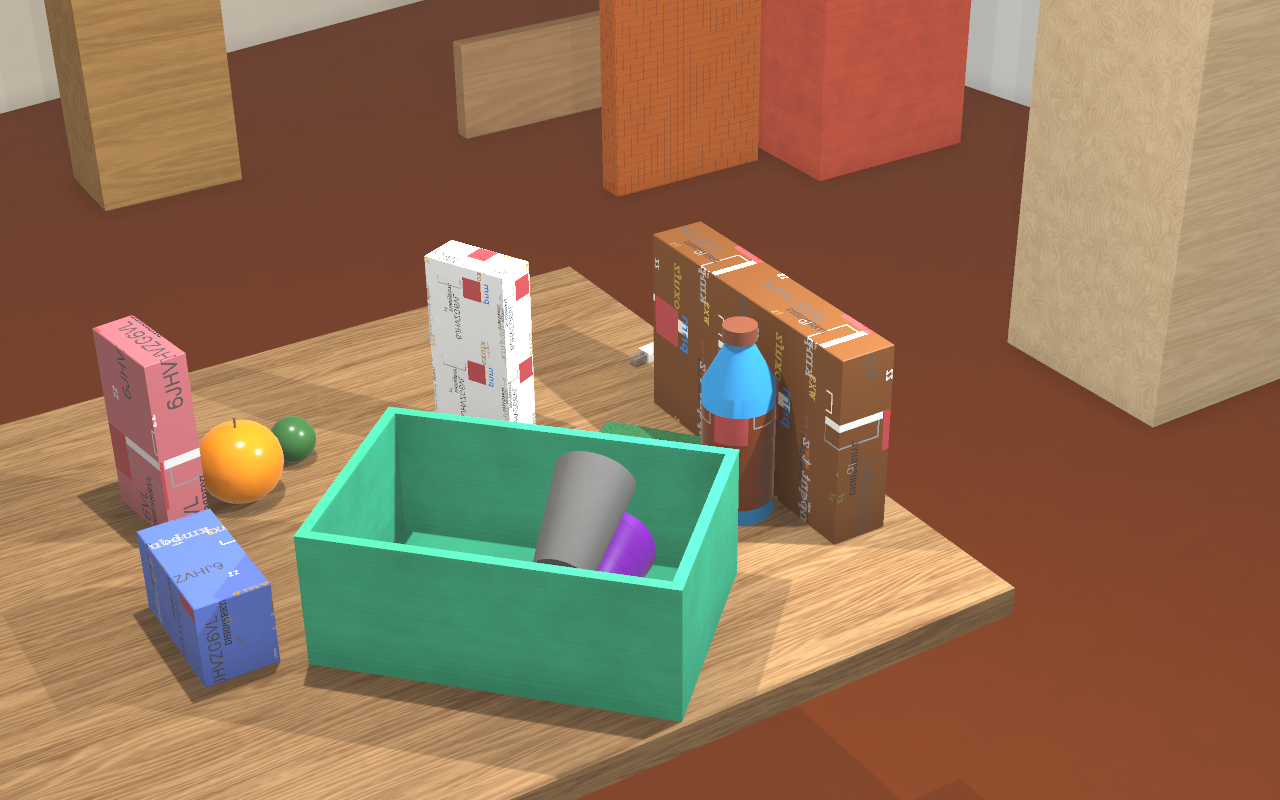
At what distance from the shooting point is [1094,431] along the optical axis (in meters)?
3.185

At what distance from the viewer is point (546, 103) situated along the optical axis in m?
4.392

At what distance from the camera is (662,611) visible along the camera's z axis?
138.9 cm

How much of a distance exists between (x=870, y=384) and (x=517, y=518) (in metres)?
0.317

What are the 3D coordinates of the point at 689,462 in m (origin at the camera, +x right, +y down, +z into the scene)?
(0.040, 0.050, 1.550)

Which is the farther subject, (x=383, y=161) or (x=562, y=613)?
(x=383, y=161)

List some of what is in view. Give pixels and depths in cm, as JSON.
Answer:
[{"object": "box", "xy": [480, 333], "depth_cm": 171.1}, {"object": "ball", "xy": [295, 438], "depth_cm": 173.6}]

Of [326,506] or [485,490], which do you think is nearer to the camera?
[326,506]

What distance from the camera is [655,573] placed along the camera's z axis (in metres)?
1.598

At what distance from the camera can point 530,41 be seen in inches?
169.27

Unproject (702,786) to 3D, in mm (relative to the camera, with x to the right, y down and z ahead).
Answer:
(79, 490, 2435)

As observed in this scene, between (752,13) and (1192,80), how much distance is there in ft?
4.286

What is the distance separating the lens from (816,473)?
1629 millimetres

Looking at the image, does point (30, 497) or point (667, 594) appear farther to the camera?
point (30, 497)

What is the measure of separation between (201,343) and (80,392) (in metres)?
0.249

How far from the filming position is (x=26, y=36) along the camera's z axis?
4464 millimetres

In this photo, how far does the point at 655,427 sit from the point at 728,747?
2.680ft

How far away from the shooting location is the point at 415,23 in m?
5.023
